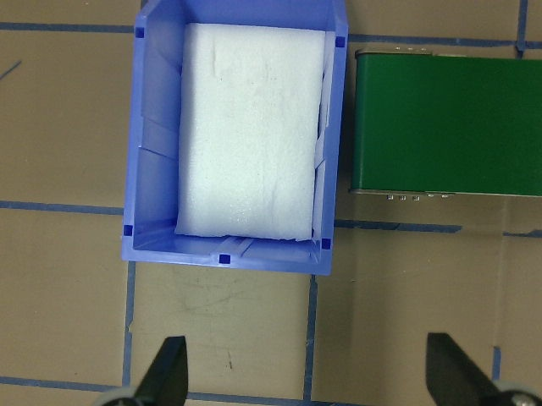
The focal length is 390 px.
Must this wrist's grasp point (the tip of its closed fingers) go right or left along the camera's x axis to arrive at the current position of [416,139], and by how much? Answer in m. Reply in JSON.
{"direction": "right", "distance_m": 0.143}

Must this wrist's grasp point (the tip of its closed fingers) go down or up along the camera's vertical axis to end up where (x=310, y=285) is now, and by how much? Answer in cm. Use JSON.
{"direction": "down", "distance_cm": 4.7}

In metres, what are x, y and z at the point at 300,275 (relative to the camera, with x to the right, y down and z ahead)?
(0.035, 0.092, 0.508)

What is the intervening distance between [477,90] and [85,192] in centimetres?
49.1

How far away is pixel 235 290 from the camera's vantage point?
0.512m

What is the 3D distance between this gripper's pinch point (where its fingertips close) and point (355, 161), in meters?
0.305

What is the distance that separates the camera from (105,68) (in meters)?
0.514

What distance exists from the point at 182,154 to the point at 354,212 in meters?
0.228

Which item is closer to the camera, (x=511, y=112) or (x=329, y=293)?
(x=511, y=112)

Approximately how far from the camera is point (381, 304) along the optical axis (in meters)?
0.505

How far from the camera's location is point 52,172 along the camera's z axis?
519mm

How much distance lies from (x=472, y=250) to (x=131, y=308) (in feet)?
1.467

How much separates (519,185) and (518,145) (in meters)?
0.043

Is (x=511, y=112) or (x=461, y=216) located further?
(x=461, y=216)

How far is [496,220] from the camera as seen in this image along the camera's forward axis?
0.498 meters

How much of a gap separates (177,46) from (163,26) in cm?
4.5

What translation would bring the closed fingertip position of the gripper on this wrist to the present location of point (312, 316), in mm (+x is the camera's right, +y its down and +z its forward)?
(39, 88, 349)

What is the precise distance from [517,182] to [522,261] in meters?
0.133

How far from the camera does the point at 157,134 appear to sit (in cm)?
41.5

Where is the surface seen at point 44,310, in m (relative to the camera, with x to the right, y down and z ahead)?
(-0.306, 0.142, 0.523)

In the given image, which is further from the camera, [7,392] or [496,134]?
[7,392]

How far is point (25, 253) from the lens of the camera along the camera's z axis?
52.3cm

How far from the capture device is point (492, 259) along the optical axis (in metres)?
0.499

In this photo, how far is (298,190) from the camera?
1.555ft

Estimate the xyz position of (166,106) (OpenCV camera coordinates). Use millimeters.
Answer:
(-119, -110, 438)
